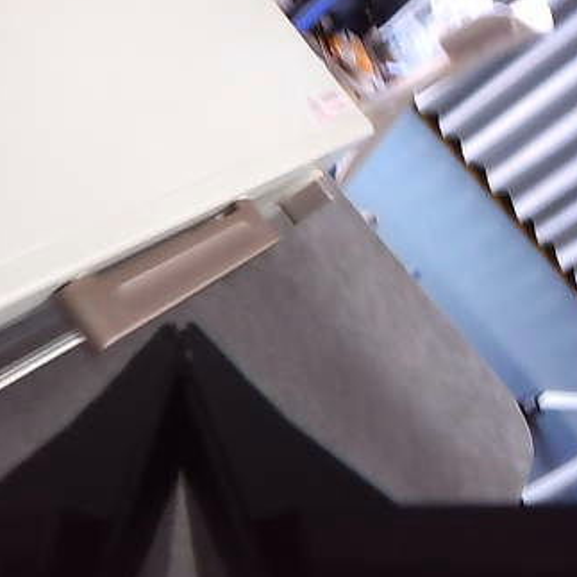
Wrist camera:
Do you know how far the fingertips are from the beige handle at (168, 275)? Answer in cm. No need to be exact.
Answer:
20
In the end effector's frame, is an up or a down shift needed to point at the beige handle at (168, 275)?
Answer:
down
